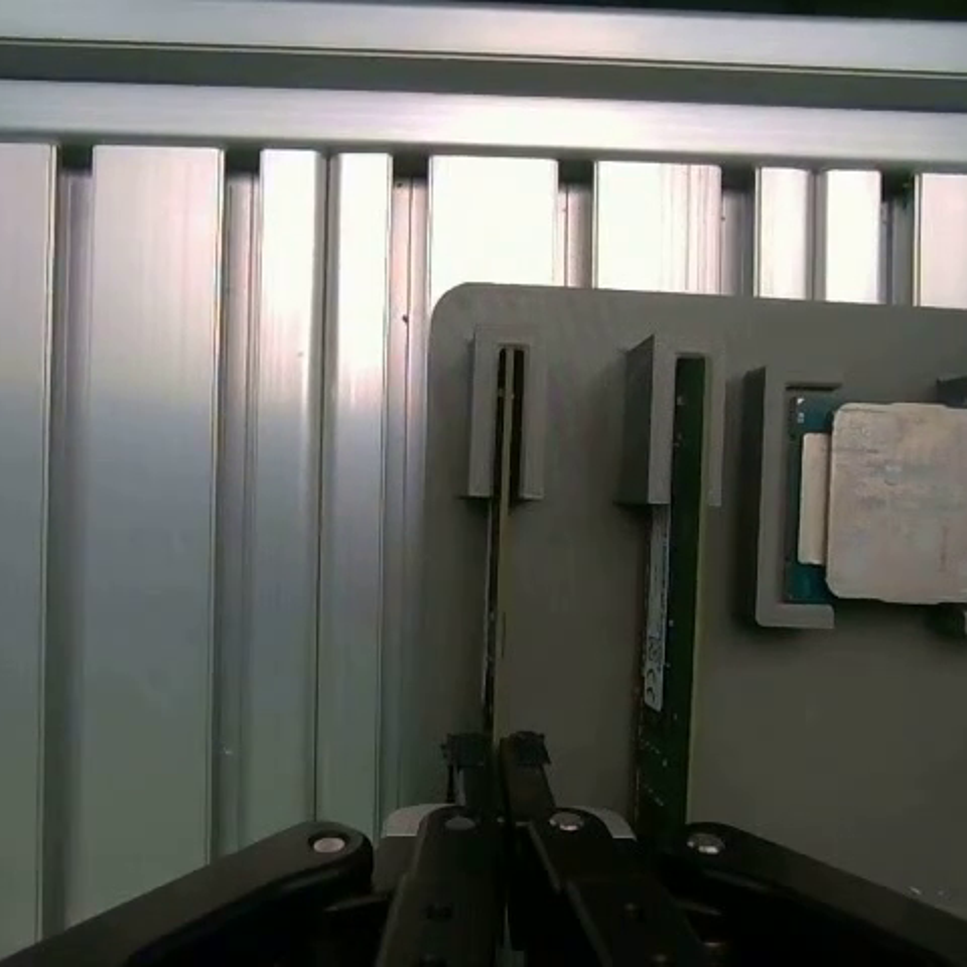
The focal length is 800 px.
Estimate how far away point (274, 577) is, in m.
0.19
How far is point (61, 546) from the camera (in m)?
0.19
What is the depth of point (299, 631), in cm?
18.8
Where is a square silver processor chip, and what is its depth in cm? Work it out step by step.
Position in the image: (919, 478)
Endpoints: (915, 603), (926, 406)
Apparent size = sqrt((926 - 915)**2 + (603 - 406)**2) = 197 px
Real size ~ 4.3 cm
Distance from the camera = focal length * real size / apparent size = 800 * 4.3 / 197 = 17.5 cm
